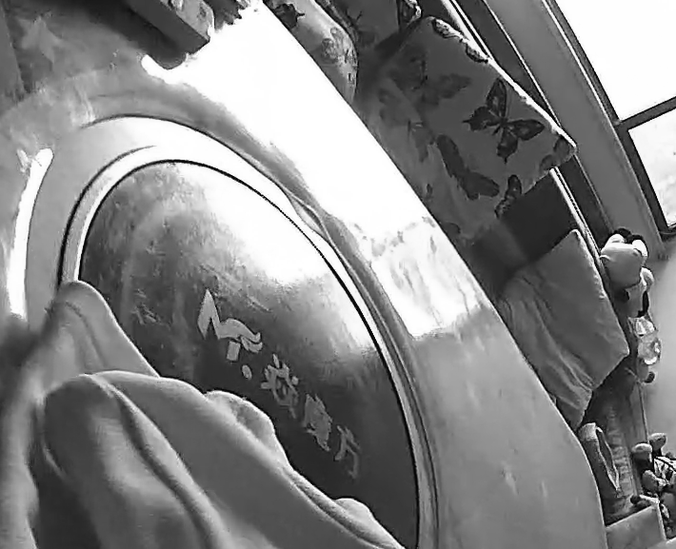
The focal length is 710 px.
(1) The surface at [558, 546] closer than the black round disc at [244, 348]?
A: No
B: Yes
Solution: A
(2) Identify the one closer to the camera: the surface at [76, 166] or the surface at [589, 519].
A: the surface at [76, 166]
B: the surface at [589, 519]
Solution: A
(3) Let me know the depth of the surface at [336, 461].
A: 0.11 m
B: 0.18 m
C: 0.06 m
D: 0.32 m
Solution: D
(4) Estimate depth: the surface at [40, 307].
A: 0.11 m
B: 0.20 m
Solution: B
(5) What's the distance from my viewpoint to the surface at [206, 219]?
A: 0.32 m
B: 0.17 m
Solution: A
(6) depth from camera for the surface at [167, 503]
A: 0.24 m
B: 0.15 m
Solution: B
